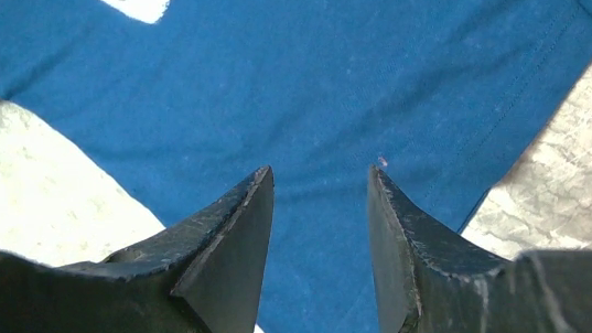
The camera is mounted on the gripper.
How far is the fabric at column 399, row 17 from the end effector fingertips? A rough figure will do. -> 14 cm away.
